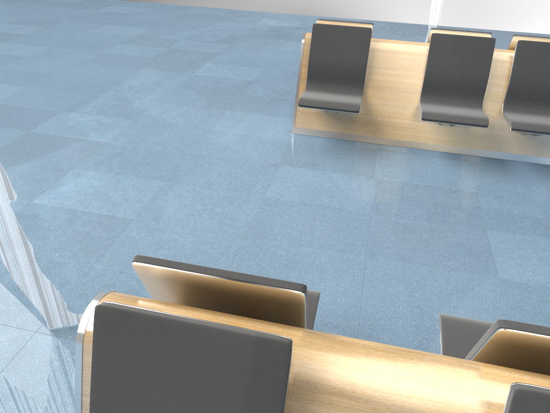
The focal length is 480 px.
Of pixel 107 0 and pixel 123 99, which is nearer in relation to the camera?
pixel 123 99

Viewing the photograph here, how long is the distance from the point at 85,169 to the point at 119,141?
519mm

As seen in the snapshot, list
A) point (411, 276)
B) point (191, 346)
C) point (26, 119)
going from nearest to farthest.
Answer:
point (191, 346)
point (411, 276)
point (26, 119)

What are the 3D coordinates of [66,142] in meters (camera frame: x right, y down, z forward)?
(-1.73, -0.53, 3.95)

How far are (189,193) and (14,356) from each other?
1543mm

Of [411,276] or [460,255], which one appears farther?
[460,255]

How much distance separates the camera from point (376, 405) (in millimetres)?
1130

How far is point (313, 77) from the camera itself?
4.09 meters

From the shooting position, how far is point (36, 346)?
2162mm

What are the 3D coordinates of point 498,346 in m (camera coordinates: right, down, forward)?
(0.57, 0.36, 1.23)

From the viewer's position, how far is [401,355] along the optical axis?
119 cm

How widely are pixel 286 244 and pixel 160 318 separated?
5.82 ft

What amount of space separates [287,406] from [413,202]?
2.41 meters

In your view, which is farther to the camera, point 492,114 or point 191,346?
point 492,114

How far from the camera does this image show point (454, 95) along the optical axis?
12.8 ft

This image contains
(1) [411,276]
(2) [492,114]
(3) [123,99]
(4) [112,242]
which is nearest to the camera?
(1) [411,276]

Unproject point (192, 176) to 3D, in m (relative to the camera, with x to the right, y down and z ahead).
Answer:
(-0.61, -0.23, 3.54)

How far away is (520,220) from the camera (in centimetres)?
318

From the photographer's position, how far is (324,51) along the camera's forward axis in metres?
4.00

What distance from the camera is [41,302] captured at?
2154 millimetres

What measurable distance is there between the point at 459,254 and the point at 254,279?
1.96 metres

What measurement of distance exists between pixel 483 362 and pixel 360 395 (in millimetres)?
426

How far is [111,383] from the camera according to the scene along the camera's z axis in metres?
1.18
